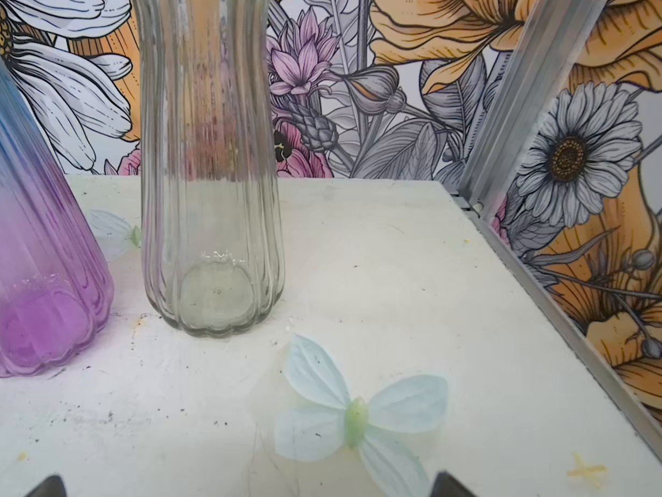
<question>Which object, point <456, 343> or point <506, 140>, has more distance to the camera?</question>
<answer>point <506, 140></answer>
<question>Camera-to-point <592, 389> range? (Unit: inches) A rough figure will do. Digits only.</question>
<answer>11</answer>
<question>I want to know how far point <506, 140> is from point <594, 334>. (Unit: inches) A rough figure will do. Digits only.</question>
<answer>8</answer>
<question>What depth would a depth sensor at the camera report for point <594, 334>? (Unit: inches) A rough figure will do. Digits only.</question>
<answer>15</answer>
